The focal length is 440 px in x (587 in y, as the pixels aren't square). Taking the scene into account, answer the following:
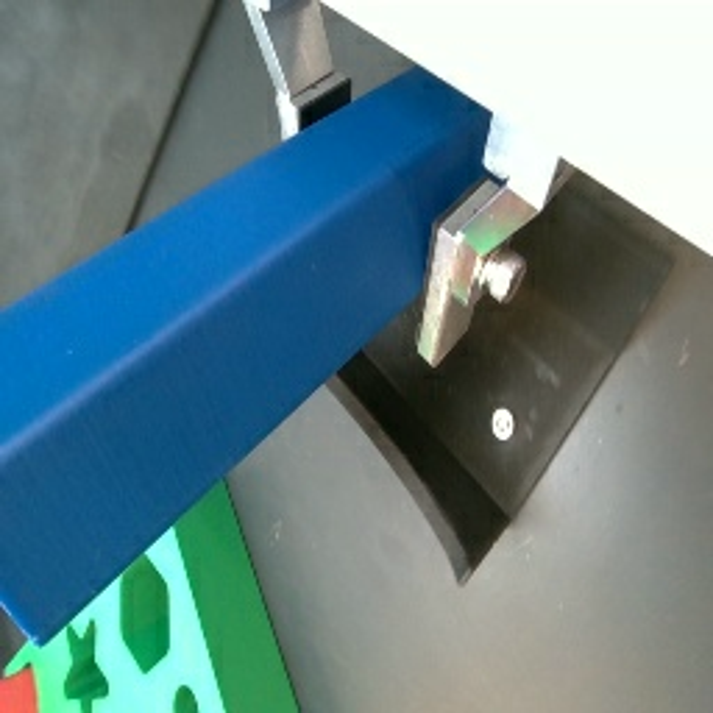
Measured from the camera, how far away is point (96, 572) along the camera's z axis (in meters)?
0.091

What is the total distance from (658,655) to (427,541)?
0.331ft

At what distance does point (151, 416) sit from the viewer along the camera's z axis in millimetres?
89

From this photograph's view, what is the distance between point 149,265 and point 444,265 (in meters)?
0.074

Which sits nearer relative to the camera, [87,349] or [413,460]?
[87,349]

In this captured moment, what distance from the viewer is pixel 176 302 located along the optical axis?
9.1cm

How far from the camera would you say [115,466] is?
0.287ft

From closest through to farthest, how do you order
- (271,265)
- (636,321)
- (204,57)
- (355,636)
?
1. (271,265)
2. (636,321)
3. (355,636)
4. (204,57)

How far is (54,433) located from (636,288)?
185 mm

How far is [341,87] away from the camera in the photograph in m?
0.146

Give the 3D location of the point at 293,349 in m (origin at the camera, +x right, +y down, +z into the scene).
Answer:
(-0.014, -0.002, 0.109)

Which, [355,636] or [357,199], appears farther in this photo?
[355,636]

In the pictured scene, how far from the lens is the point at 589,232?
17.6 cm

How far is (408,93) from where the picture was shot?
0.138 m

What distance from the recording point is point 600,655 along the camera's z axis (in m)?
0.186

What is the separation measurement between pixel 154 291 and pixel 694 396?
0.655 ft

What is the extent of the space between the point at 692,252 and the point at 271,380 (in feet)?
0.583

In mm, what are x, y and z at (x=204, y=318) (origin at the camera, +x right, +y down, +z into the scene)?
(-30, -6, 91)

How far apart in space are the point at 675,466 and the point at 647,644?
0.185 feet

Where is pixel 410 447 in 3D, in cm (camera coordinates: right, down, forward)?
(2.7, 2.8, 18.6)

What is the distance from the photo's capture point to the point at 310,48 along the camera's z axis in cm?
13.8

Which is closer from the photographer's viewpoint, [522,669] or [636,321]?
[636,321]

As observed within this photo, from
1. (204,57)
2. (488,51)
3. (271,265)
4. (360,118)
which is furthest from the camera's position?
(204,57)
